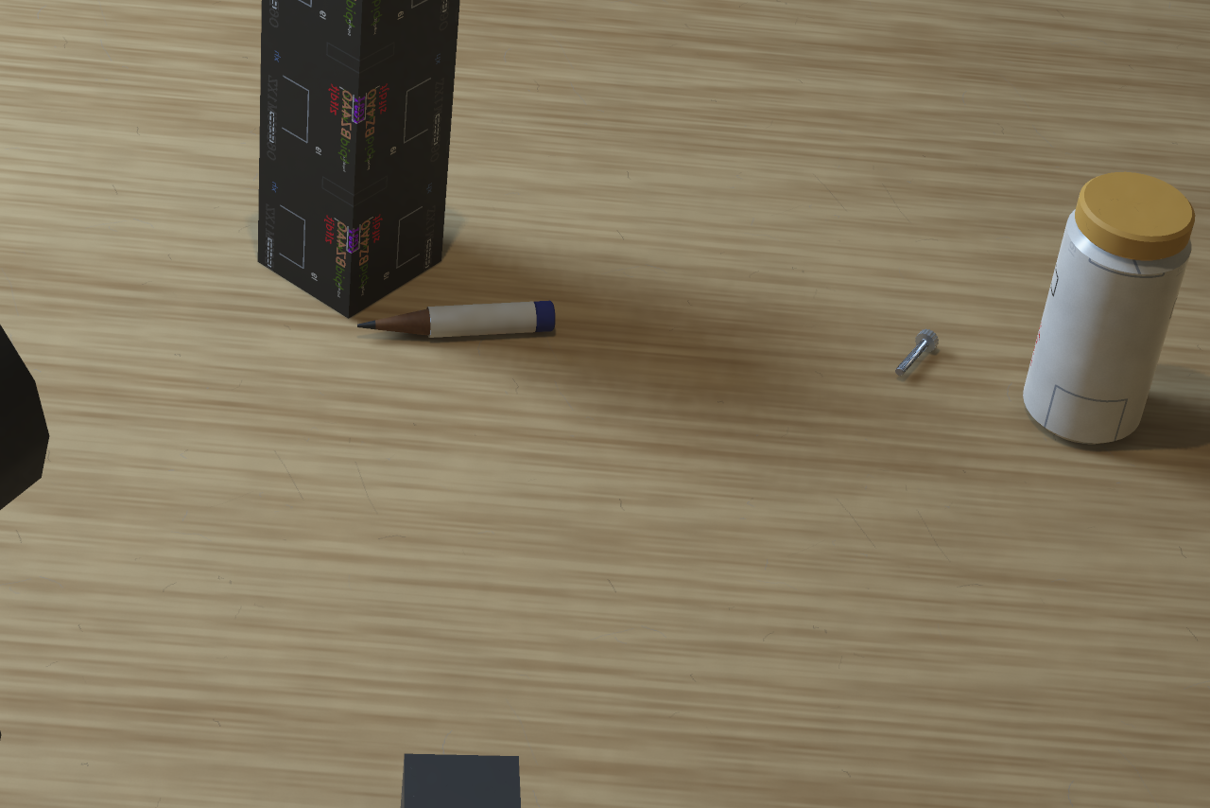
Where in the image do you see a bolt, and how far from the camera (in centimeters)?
(923, 344), 142.2 centimeters

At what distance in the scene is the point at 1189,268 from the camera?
151.3cm

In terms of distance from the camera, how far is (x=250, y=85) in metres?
1.562

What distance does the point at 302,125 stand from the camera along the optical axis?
135.2 centimetres

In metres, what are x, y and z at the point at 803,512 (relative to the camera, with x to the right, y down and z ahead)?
(0.099, 0.054, 1.322)

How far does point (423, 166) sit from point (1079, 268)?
1.130 feet

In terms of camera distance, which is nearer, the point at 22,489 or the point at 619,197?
the point at 22,489

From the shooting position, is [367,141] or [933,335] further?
[933,335]

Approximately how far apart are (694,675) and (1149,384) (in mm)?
310

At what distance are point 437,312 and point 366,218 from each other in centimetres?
6.3

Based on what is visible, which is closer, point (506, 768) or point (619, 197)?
point (506, 768)

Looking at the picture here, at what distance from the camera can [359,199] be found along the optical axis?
1.357 metres

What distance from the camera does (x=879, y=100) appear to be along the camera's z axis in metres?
1.615

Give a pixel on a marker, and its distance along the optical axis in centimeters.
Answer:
(472,320), 139.2 centimeters

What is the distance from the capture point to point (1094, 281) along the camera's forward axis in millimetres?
1315

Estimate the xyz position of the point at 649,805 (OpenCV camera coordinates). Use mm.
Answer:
(20, 177, 1164)

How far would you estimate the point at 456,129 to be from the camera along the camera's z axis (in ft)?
5.080

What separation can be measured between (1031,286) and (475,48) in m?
0.377

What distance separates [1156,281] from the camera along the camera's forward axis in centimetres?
131.0
